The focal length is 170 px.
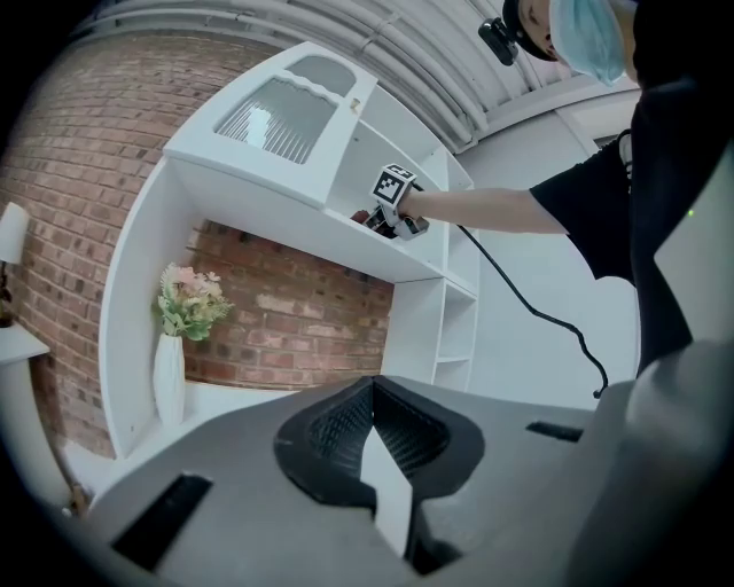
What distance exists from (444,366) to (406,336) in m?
0.30

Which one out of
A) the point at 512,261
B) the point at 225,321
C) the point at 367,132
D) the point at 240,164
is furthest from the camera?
the point at 512,261

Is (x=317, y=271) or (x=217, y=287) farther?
(x=317, y=271)

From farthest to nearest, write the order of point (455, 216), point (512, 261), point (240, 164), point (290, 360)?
point (512, 261) > point (290, 360) > point (455, 216) > point (240, 164)

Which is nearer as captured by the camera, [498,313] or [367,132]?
[367,132]

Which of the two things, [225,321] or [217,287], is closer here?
[217,287]

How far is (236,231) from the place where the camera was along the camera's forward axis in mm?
444

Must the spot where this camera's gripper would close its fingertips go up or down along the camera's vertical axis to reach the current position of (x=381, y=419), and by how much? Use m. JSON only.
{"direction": "down", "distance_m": 0.025}

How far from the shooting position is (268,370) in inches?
19.02

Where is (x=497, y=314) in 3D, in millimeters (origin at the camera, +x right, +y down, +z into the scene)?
(756, 134, 882)

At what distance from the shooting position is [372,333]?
2.384 ft

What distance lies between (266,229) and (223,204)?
0.411 ft

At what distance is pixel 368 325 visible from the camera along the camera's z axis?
2.354ft

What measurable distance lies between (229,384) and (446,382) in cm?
82.1

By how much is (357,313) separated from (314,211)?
462 mm

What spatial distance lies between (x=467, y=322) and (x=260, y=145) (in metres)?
0.85

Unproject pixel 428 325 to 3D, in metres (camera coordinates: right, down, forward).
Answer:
(0.188, 0.104, 0.525)

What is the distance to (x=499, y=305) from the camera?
883 millimetres

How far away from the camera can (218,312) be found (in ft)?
1.07

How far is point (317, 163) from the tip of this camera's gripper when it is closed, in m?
0.34

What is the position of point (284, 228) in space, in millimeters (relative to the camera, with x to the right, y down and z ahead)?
(-201, -152, 379)

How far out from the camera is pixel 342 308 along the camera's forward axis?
650 millimetres

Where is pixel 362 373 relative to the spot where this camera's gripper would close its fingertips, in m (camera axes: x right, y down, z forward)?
(-0.032, 0.289, 0.580)

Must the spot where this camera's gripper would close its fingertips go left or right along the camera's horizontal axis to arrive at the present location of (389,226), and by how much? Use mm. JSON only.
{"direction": "right", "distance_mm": 42}

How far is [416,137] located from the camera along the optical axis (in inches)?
23.72

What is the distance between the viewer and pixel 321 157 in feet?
0.89

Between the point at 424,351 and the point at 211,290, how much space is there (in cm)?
59.7
